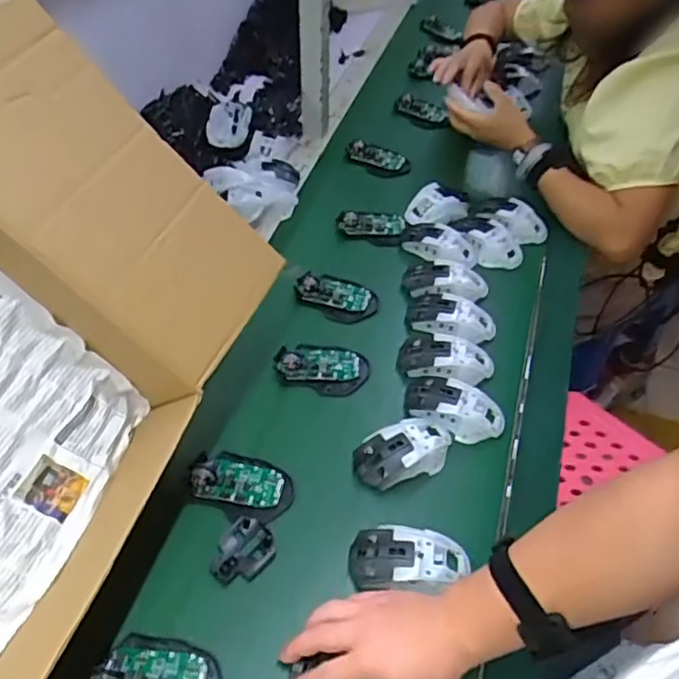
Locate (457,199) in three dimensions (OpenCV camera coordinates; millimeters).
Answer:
(179, -213, 950)

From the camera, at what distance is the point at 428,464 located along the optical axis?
2.213 ft

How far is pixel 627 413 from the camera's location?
61.69 inches

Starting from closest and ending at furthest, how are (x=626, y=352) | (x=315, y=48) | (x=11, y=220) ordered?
(x=11, y=220) → (x=315, y=48) → (x=626, y=352)

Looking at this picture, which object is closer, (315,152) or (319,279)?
(319,279)

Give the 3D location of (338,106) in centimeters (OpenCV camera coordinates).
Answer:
(-0.3, -47.2, 126.3)

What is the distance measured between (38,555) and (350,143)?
2.595 feet

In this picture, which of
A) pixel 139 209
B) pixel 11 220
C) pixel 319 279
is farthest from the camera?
pixel 319 279

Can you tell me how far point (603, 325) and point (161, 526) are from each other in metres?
0.938

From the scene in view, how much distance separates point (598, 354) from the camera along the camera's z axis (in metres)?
1.347

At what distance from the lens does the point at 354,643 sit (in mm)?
510

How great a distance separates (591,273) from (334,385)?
59.3cm

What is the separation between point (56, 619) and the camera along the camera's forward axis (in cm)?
56.2

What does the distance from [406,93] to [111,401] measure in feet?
2.757

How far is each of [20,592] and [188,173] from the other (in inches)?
15.75

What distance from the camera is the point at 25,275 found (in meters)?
0.526

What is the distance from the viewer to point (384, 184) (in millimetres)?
1050

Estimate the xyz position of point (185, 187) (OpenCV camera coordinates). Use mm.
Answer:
(-149, -147, 601)

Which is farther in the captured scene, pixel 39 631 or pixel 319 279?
pixel 319 279

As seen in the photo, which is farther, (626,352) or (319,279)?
(626,352)

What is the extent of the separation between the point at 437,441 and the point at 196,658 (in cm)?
31.5

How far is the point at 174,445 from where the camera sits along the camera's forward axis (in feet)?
1.922

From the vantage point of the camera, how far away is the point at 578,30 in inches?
35.81
